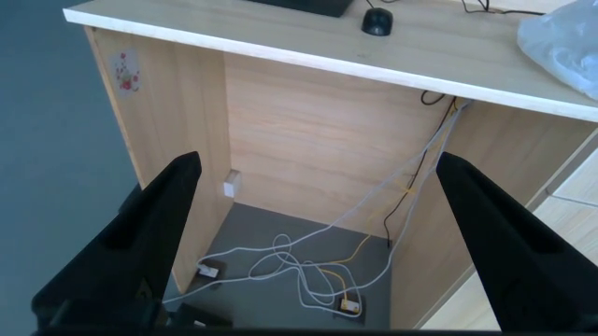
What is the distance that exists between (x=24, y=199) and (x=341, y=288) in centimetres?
136.7

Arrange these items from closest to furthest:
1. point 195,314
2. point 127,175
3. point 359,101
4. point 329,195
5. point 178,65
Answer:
point 178,65
point 359,101
point 195,314
point 329,195
point 127,175

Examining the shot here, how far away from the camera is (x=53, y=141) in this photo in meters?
1.499

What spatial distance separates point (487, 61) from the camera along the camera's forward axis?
0.431m

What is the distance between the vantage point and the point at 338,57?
15.30 inches

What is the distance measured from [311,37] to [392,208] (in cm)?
89.1

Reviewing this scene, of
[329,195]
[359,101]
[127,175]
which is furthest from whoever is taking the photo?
[127,175]

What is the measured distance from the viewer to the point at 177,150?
2.607 feet

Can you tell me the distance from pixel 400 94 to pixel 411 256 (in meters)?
0.525

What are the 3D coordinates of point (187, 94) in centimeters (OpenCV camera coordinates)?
(-28.1, -19.5, 76.6)

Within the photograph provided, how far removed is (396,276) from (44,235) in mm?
1363

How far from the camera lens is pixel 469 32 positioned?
541mm

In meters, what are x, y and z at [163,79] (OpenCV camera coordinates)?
(-0.294, -0.201, 0.661)

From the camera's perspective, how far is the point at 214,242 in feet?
4.092

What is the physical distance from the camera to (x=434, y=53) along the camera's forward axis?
0.433 meters

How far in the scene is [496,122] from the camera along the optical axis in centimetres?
67.6

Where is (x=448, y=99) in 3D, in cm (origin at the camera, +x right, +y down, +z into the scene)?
(42.2, -20.9, 87.4)

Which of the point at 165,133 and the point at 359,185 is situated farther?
the point at 359,185

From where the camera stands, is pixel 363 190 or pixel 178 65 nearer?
pixel 178 65

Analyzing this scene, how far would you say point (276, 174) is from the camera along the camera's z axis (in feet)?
3.951

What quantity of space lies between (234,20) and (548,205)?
56.8cm

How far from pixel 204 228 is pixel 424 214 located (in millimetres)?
768

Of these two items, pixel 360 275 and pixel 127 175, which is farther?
pixel 127 175
